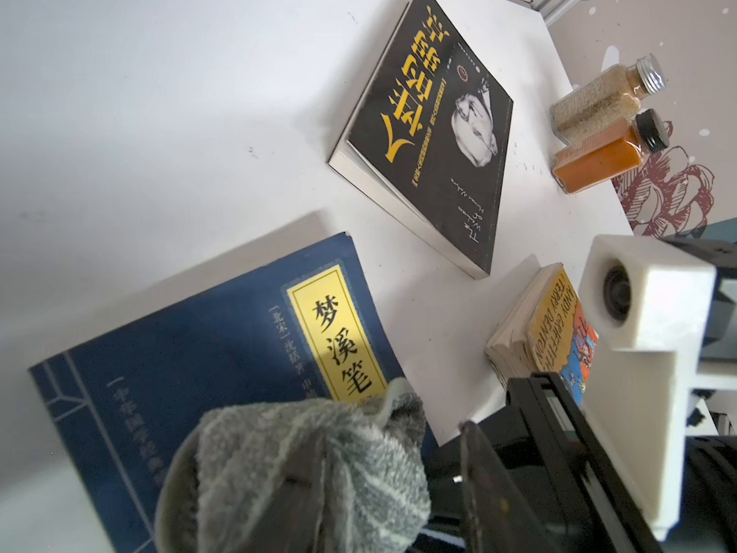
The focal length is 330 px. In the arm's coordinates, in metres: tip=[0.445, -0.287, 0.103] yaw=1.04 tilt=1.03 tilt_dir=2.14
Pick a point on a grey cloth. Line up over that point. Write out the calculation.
Grey cloth: pixel (363, 467)
Spot straight below the gripper: (371, 435)
Offset right in the picture ≈ -0.001 m
Offset up in the picture ≈ -0.009 m
Picture right, in the arm's axes = (cos(yaw), sin(yaw)) = (cos(1.04), sin(1.04)) = (0.506, 0.862)
Picture up, in the arm's axes = (-sin(yaw), cos(yaw)) = (-0.862, 0.506)
Move = offset right · picture right + offset up · picture up = -0.001 · (0.506, 0.862) + (-0.009) · (-0.862, 0.506) = (0.007, -0.005) m
New position = tip + move = (0.445, -0.287) + (0.007, -0.005) = (0.452, -0.292) m
Distance to move = √(0.007² + (-0.005)²) = 0.009 m
Already lined up (within 0.02 m)? 0.009 < 0.02, so yes
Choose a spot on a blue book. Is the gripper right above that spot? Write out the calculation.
Blue book: pixel (280, 336)
Spot straight below the gripper: (371, 435)
Offset right in the picture ≈ -0.011 m
Offset up in the picture ≈ 0.035 m
Picture right, in the arm's axes = (cos(yaw), sin(yaw)) = (cos(1.04), sin(1.04)) = (0.506, 0.862)
Picture up, in the arm's axes = (-sin(yaw), cos(yaw)) = (-0.862, 0.506)
Move = offset right · picture right + offset up · picture up = -0.011 · (0.506, 0.862) + 0.035 · (-0.862, 0.506) = (-0.036, 0.008) m
New position = tip + move = (0.445, -0.287) + (-0.036, 0.008) = (0.409, -0.279) m
Distance to move = √((-0.036)² + 0.008²) = 0.037 m
Lined up (within 0.02 m)? 0.037 ≥ 0.02, so no
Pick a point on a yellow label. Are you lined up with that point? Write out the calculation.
Yellow label: pixel (330, 321)
Spot straight below the gripper: (371, 435)
Offset right in the picture ≈ 0.013 m, after correcting for the viewing angle (in raw pixels, the point is left of the landing spot)
Offset up in the picture ≈ 0.043 m
Picture right, in the arm's axes = (cos(yaw), sin(yaw)) = (cos(1.04), sin(1.04)) = (0.506, 0.862)
Picture up, in the arm's axes = (-sin(yaw), cos(yaw)) = (-0.862, 0.506)
Move = offset right · picture right + offset up · picture up = 0.013 · (0.506, 0.862) + 0.043 · (-0.862, 0.506) = (-0.030, 0.033) m
New position = tip + move = (0.445, -0.287) + (-0.030, 0.033) = (0.415, -0.254) m
Distance to move = √((-0.030)² + 0.033²) = 0.045 m
Lined up (within 0.02 m)? 0.045 ≥ 0.02, so no
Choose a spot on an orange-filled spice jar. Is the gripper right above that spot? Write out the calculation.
Orange-filled spice jar: pixel (611, 151)
Spot straight below the gripper: (371, 435)
Offset right in the picture ≈ 0.303 m
Offset up in the picture ≈ 0.240 m
Picture right, in the arm's axes = (cos(yaw), sin(yaw)) = (cos(1.04), sin(1.04)) = (0.506, 0.862)
Picture up, in the arm's axes = (-sin(yaw), cos(yaw)) = (-0.862, 0.506)
Move = offset right · picture right + offset up · picture up = 0.303 · (0.506, 0.862) + 0.240 · (-0.862, 0.506) = (-0.054, 0.383) m
New position = tip + move = (0.445, -0.287) + (-0.054, 0.383) = (0.391, 0.096) m
Distance to move = √((-0.054)² + 0.383²) = 0.387 m
Lined up (within 0.02 m)? 0.387 ≥ 0.02, so no
